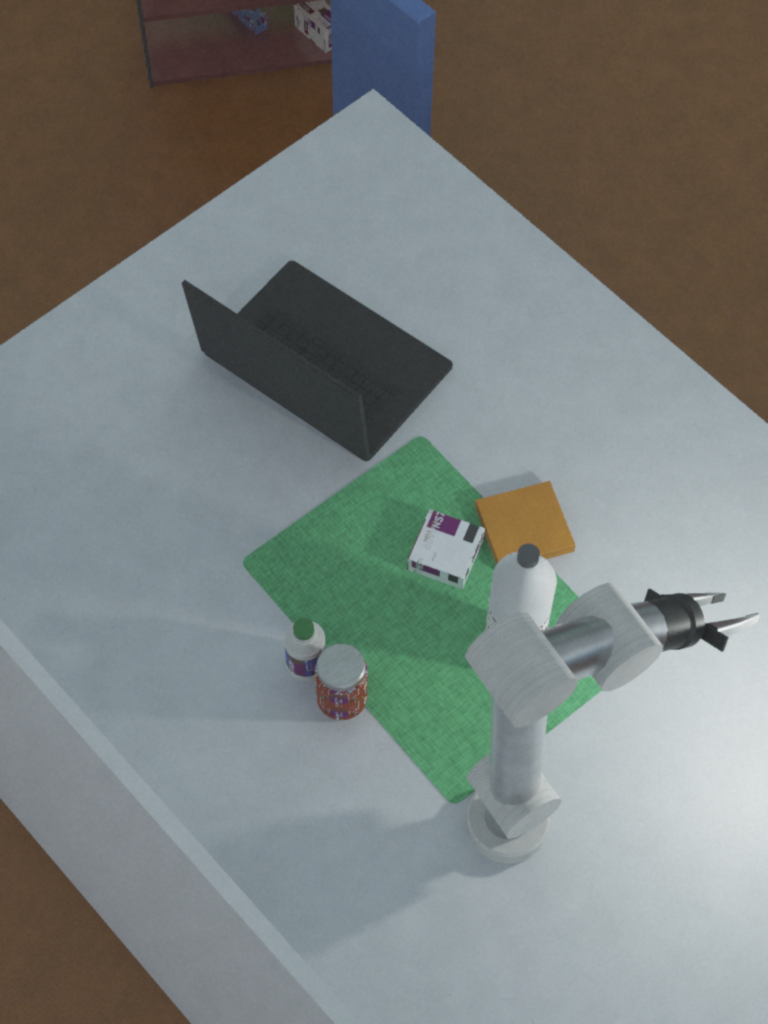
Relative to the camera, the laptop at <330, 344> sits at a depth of two hundred ninety-five centimetres.
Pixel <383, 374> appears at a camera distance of two hundred ninety-two centimetres.
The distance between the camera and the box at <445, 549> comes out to two hundred seventy-four centimetres.
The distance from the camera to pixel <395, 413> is two hundred eighty-nine centimetres.
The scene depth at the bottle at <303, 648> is two hundred fifty-nine centimetres.
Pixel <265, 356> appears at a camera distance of two hundred seventy-seven centimetres.
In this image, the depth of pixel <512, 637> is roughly two hundred four centimetres.
